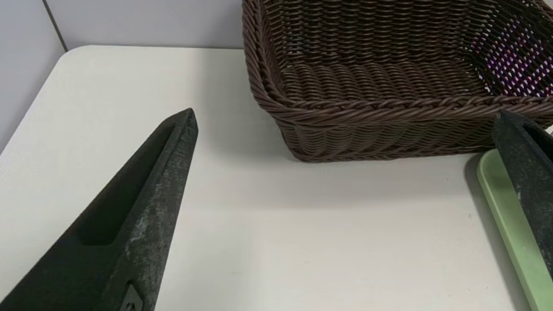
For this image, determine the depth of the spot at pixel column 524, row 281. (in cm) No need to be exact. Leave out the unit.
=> 29
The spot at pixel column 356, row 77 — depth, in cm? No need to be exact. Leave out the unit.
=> 43
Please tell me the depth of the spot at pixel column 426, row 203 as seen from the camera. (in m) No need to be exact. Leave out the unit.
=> 0.34
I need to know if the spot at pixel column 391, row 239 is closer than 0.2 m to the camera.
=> No
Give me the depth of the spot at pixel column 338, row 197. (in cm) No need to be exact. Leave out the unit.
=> 35
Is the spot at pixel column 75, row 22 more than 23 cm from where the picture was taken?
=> Yes
